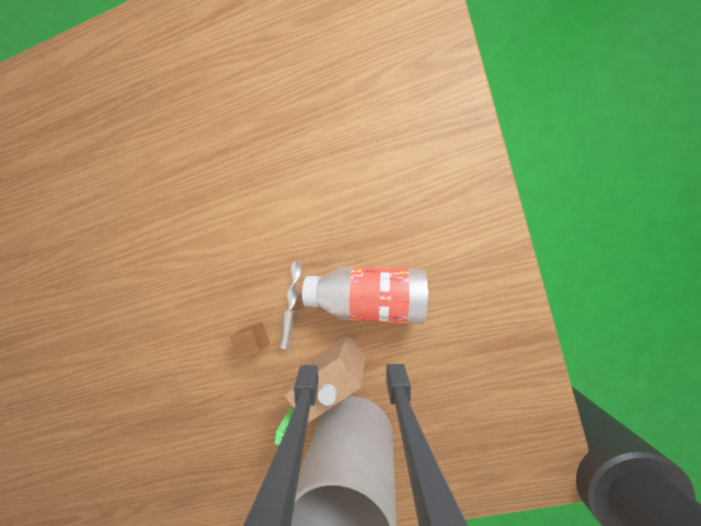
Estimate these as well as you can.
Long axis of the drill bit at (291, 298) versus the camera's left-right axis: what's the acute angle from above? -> 81°
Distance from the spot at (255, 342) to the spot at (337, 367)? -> 4 inches
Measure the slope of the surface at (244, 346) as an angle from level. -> 0°
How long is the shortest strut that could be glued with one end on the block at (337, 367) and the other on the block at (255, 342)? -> 2 inches
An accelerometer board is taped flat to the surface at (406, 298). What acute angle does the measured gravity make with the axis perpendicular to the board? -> 5°
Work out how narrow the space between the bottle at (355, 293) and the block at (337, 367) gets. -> 1 inch
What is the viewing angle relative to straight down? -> 8°
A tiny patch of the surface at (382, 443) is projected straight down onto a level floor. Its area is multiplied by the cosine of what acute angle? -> 90°
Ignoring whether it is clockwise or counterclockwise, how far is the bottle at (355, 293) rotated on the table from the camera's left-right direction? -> 2°
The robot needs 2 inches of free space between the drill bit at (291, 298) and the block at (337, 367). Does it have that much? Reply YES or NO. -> NO
